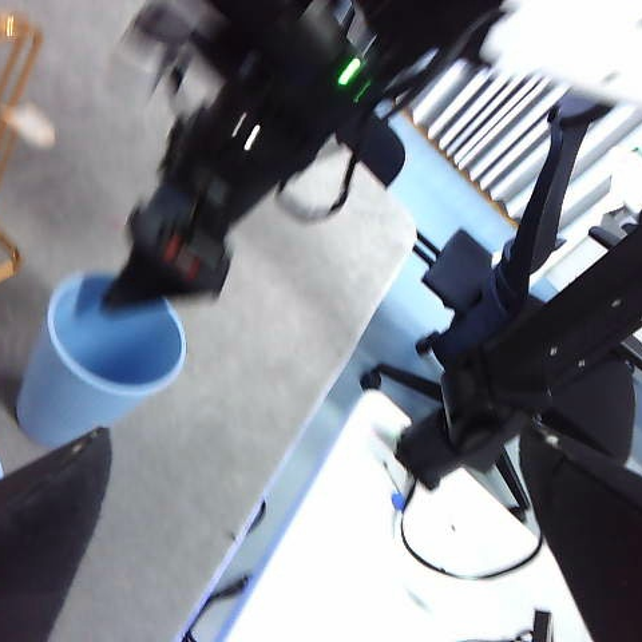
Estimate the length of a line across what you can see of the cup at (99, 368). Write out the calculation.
Actual size: about 8.0 cm
Edge pixels: (33, 344), (160, 390)
Size in the image = sqrt((160 - 33)^2 + (390 - 344)^2) = 135 px
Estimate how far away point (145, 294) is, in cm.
37.7
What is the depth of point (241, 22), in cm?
29.7
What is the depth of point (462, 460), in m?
0.58
